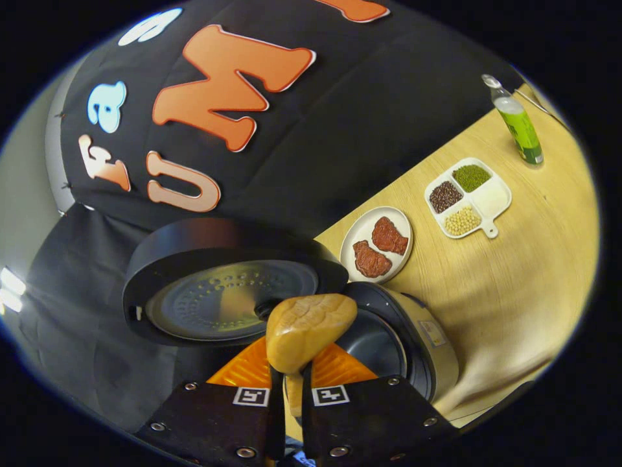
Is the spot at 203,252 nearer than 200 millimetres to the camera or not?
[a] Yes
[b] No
a

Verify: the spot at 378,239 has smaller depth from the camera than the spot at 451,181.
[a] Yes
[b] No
b

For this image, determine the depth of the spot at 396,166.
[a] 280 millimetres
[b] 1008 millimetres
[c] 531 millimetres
c

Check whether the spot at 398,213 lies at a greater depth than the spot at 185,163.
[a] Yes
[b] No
b

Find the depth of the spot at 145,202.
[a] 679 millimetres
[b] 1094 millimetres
a

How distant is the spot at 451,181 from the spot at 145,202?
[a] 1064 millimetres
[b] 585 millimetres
a

